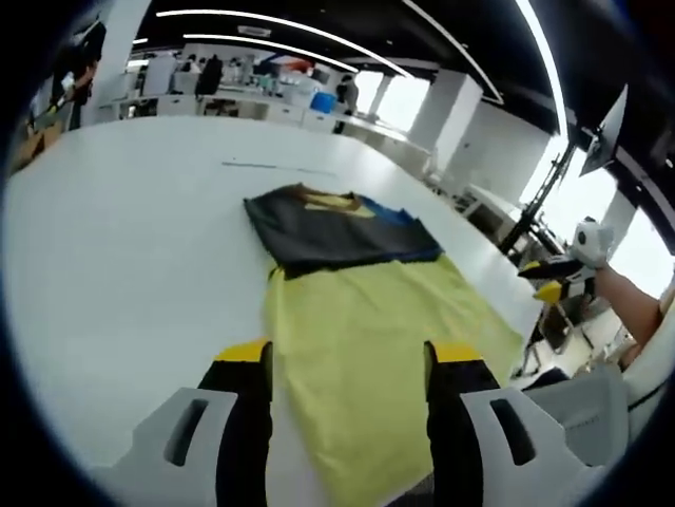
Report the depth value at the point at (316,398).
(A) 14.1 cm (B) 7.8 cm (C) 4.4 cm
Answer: A
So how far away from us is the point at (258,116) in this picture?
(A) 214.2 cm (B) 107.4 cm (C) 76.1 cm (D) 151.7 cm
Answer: A
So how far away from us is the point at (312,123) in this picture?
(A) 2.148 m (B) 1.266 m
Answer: A
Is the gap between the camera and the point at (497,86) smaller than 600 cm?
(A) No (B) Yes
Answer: B
